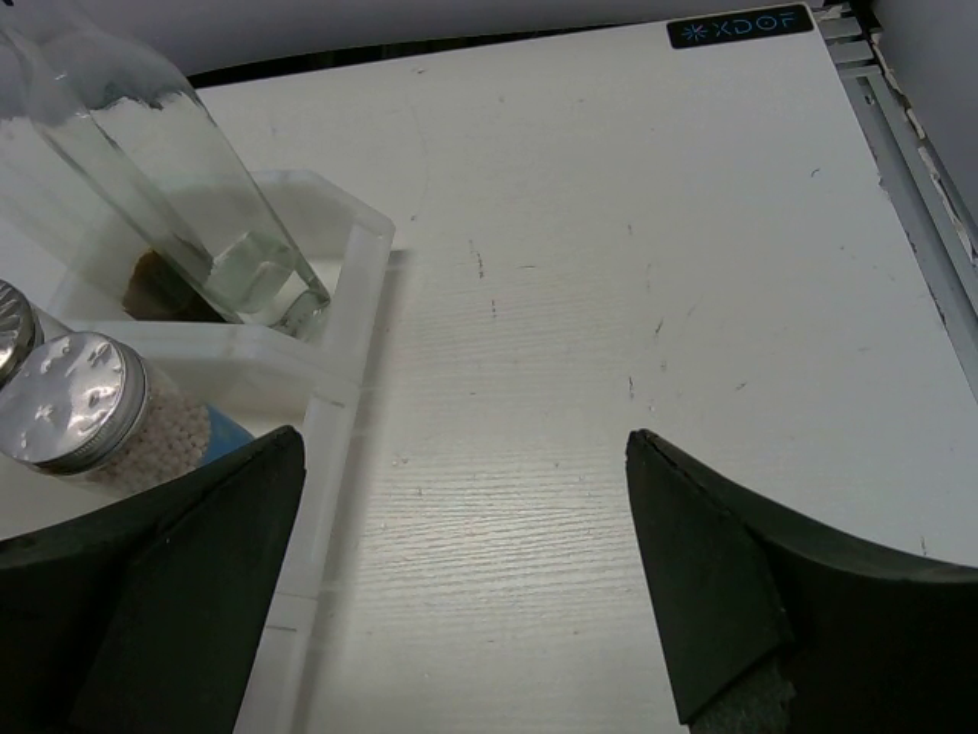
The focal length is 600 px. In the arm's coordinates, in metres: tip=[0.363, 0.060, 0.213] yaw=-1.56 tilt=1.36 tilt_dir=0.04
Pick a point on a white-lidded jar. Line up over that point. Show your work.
White-lidded jar: at (93, 416)
Spot straight below the gripper: (533, 573)
Gap right in the picture ≈ -0.154 m
Gap up in the picture ≈ 0.035 m
Picture right, in the arm's axes = (cos(yaw), sin(yaw)) = (cos(-1.56), sin(-1.56)) = (0.011, -1.000)
Picture up, in the arm's axes = (-sin(yaw), cos(yaw)) = (1.000, 0.011)
Move = gap right × picture right + gap up × picture up = -0.154 × (0.011, -1.000) + 0.035 × (1.000, 0.011) = (0.033, 0.154) m
Goal = tip + move = (0.363, 0.060) + (0.033, 0.154) = (0.396, 0.214) m
Distance to move = √(0.033² + 0.154²) = 0.157 m
Lined up already (within 0.02 m)? 0.157 ≥ 0.02, so no
